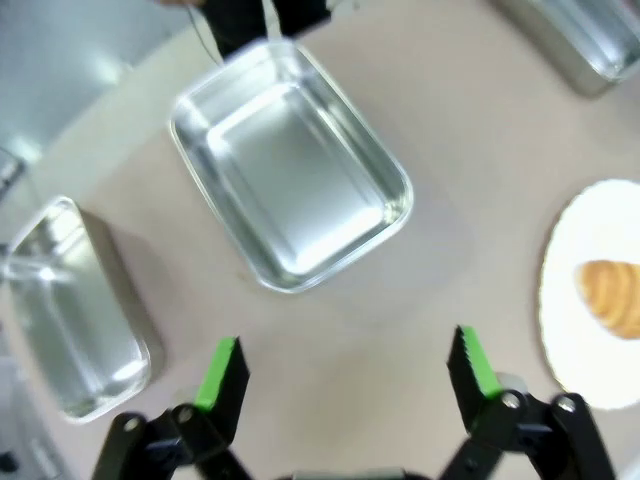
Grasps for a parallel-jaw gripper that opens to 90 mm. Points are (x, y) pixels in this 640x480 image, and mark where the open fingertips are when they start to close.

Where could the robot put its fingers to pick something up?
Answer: [[326, 129], [366, 109]]

